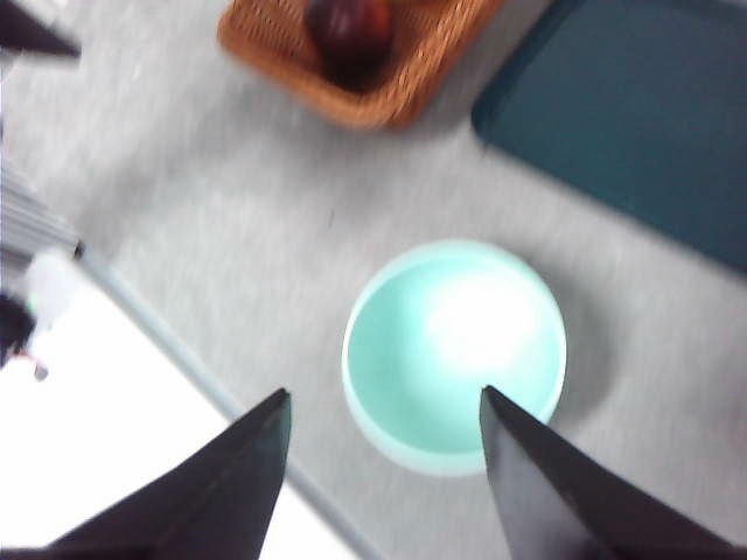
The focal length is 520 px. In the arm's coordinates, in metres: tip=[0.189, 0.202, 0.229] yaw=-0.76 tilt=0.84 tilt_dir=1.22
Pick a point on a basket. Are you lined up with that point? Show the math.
Basket: at (396, 86)
Where the gripper would land if lowered vertically: (525, 456)
Error right in the picture ~ -0.049 m
Error up in the picture ~ 0.218 m
Picture right, in the arm's axes = (cos(yaw), sin(yaw)) = (cos(-0.76), sin(-0.76)) = (0.725, -0.689)
Picture up, in the arm's axes = (-sin(yaw), cos(yaw)) = (0.689, 0.725)
Move = error right * picture right + error up * picture up = -0.049 * (0.725, -0.689) + 0.218 * (0.689, 0.725) = (0.115, 0.192) m
New position = tip + move = (0.189, 0.202) + (0.115, 0.192) = (0.304, 0.394) m
Distance to move = sqrt(0.115**2 + 0.192**2) = 0.224 m
Lined up (within 0.02 m)? 0.224 >= 0.02, so no
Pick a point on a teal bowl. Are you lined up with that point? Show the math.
Teal bowl: at (453, 350)
Where the gripper would land if lowered vertically: (525, 456)
Error right in the picture ~ -0.038 m
Error up in the picture ~ 0.063 m
Picture right, in the arm's axes = (cos(yaw), sin(yaw)) = (cos(-0.76), sin(-0.76)) = (0.725, -0.689)
Picture up, in the arm's axes = (-sin(yaw), cos(yaw)) = (0.689, 0.725)
Move = error right * picture right + error up * picture up = -0.038 * (0.725, -0.689) + 0.063 * (0.689, 0.725) = (0.016, 0.072) m
New position = tip + move = (0.189, 0.202) + (0.016, 0.072) = (0.205, 0.274) m
Distance to move = sqrt(0.016**2 + 0.072**2) = 0.074 m
Lined up (within 0.02 m)? 0.074 >= 0.02, so no
